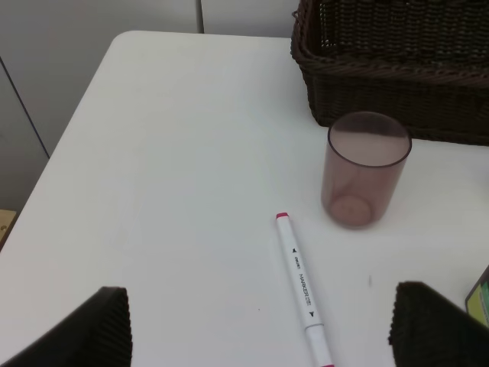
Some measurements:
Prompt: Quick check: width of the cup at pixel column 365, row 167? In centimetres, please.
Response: roughly 5.9 centimetres

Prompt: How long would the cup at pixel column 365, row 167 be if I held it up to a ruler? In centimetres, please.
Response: roughly 10.1 centimetres

